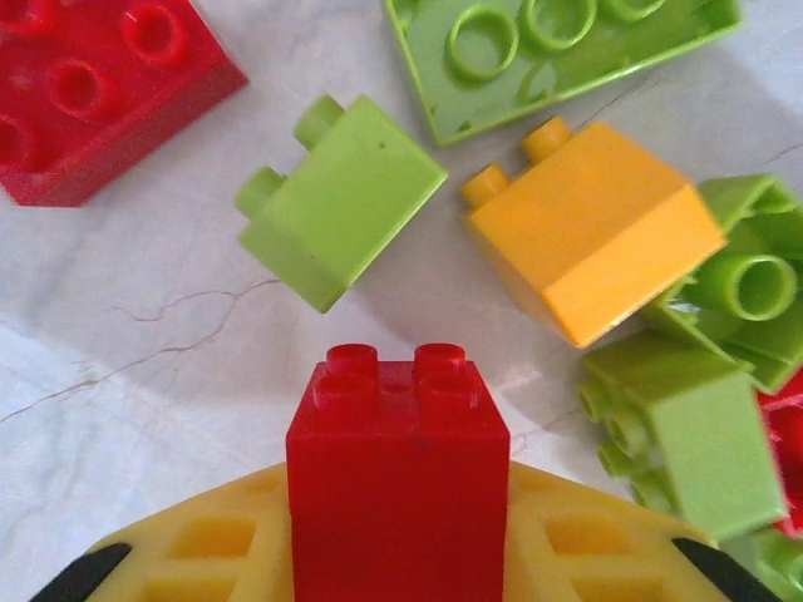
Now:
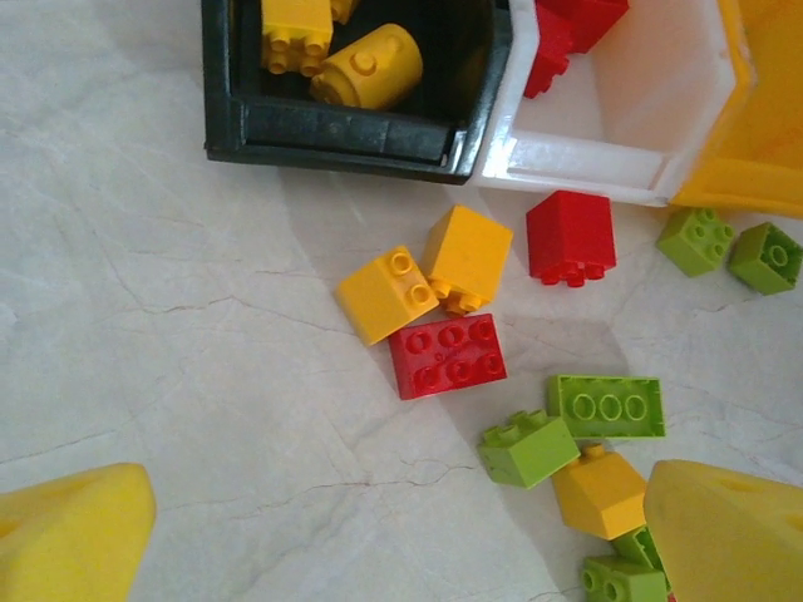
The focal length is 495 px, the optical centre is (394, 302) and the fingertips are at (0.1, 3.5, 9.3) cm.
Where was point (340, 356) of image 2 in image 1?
out of view
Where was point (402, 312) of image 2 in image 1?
out of view
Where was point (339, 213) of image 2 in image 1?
out of view
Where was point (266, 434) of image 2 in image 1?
out of view
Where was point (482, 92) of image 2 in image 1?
out of view
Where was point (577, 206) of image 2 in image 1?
out of view
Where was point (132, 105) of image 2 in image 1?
out of view
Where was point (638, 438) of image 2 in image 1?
[659, 59]
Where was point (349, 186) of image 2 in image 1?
out of view
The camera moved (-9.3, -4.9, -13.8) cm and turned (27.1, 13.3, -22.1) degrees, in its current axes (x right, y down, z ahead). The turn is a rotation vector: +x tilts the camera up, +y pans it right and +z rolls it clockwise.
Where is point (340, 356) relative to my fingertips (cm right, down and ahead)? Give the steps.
In image 1: out of view, so can't triangulate
Estimated depth ≈ 22.9 cm
Right of the camera = (x − centre x) × depth / focal length = (340 − 394) × 22.9 / 495 = -2.5 cm
Down from the camera = (y − centre y) × depth / focal length = (356 − 302) × 22.9 / 495 = 2.5 cm
Offset = (right, down, depth) − fingertips = (-2.5, 2.5, 22.9) − (0.1, 3.5, 9.3) = (-2.6, -1.0, 13.6) cm
Between the fingers? no
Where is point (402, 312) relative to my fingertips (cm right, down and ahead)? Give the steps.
In image 1: out of view, so can't triangulate
Estimated depth ≈ 21.3 cm
Right of the camera = (x − centre x) × depth / focal length = (402 − 394) × 21.3 / 495 = 0.3 cm
Down from the camera = (y − centre y) × depth / focal length = (312 − 302) × 21.3 / 495 = 0.4 cm
Offset = (right, down, depth) − fingertips = (0.3, 0.4, 21.3) − (0.1, 3.5, 9.3) = (0.2, -3.1, 12.0) cm
Between the fingers? no
